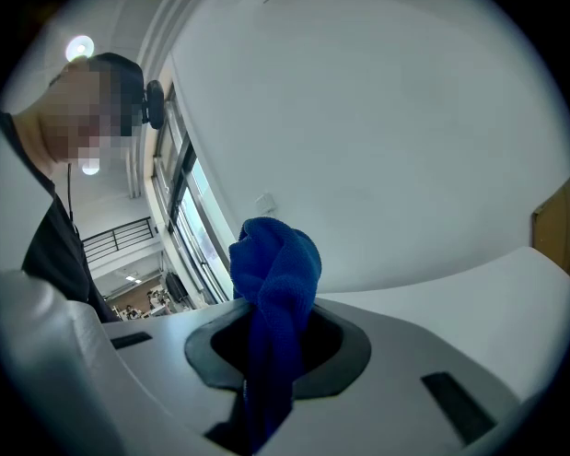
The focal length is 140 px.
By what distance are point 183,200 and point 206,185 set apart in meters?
0.90

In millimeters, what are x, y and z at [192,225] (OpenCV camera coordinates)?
(-1525, -45, 2054)

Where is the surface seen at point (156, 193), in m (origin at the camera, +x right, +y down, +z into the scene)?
(-3.751, -0.994, 3.111)

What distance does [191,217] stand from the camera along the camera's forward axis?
199.6 cm

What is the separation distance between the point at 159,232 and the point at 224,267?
2.79m

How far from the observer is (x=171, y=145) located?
2.08 metres

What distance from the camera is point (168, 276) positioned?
276.6 cm

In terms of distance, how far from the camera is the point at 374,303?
37.6cm

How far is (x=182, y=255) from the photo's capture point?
309.0 centimetres

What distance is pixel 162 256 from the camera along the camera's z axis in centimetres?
397.5

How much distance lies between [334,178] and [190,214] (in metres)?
2.31

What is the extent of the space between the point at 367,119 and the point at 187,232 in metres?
2.77

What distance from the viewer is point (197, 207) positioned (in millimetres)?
1649

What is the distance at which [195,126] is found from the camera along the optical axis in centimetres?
83.5

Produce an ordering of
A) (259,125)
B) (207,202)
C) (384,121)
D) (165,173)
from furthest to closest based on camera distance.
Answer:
(165,173), (207,202), (259,125), (384,121)

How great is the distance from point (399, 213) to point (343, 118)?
1.246ft

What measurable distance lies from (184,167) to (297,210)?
6.374 ft

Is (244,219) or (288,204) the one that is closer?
(288,204)

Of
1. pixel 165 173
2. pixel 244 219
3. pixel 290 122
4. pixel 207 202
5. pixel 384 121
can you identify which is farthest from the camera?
pixel 165 173

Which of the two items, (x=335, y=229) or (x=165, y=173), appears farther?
(x=165, y=173)

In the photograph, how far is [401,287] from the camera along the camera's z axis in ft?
1.18

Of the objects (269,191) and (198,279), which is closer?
(269,191)

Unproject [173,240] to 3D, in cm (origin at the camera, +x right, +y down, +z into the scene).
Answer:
(-302.3, 35.4, 316.7)
